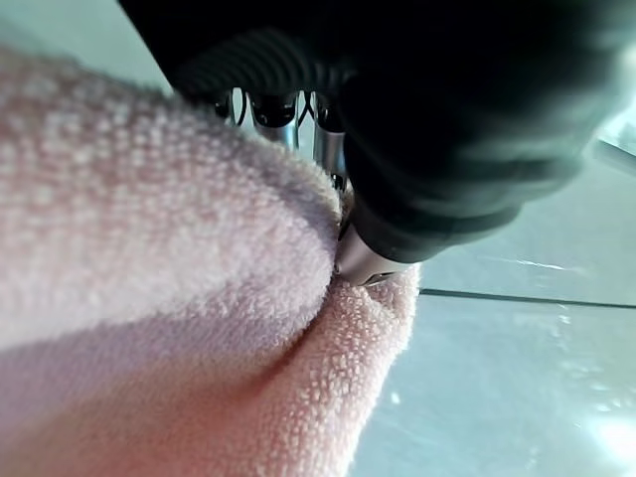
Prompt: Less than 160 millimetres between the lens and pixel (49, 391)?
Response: Yes.

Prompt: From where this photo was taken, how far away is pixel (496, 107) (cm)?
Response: Around 4.7 centimetres.

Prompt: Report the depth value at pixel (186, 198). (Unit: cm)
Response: Somewhere near 9.6 centimetres.

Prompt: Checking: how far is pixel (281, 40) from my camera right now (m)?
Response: Its depth is about 0.060 metres.

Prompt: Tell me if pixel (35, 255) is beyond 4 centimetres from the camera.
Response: Yes.

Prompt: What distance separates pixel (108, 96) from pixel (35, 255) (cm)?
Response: Just about 4.8 centimetres.

